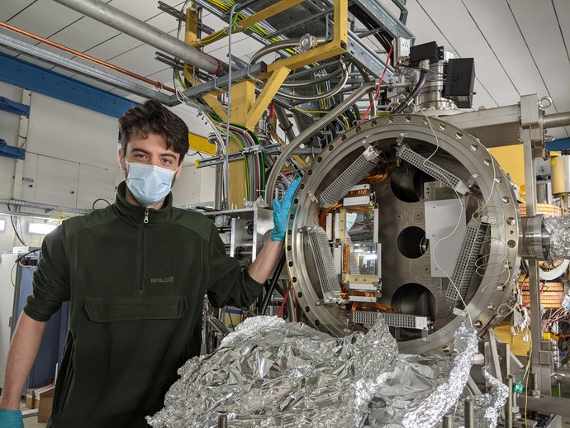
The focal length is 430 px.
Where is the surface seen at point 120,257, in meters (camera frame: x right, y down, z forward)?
(-0.49, 0.13, 1.28)

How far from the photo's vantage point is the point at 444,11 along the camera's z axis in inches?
126

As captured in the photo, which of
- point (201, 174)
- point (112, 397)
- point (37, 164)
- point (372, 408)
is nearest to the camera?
point (372, 408)

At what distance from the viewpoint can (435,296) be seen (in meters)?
1.37

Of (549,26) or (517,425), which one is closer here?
(517,425)

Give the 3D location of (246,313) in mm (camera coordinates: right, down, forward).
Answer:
(-140, 363, 1567)

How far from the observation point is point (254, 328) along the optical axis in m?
1.14

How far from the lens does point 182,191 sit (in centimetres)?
654

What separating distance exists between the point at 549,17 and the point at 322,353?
354cm

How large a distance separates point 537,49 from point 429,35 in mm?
1039

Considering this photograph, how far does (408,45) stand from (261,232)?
82cm

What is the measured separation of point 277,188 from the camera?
86.5 inches

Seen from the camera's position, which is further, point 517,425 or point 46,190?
point 46,190

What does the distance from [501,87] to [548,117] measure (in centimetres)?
372

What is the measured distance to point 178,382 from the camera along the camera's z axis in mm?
970

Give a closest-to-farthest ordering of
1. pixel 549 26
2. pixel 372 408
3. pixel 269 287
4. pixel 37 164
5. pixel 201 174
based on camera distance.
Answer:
1. pixel 372 408
2. pixel 269 287
3. pixel 549 26
4. pixel 37 164
5. pixel 201 174

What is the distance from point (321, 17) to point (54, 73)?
384 cm

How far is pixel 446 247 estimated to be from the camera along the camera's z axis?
1.23 m

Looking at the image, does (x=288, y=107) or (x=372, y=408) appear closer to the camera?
(x=372, y=408)

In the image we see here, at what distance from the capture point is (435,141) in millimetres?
1159

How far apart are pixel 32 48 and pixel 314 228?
1.82 metres

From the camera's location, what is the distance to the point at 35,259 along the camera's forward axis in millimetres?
3527

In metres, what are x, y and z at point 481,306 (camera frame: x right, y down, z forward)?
(0.48, 0.23, 1.05)
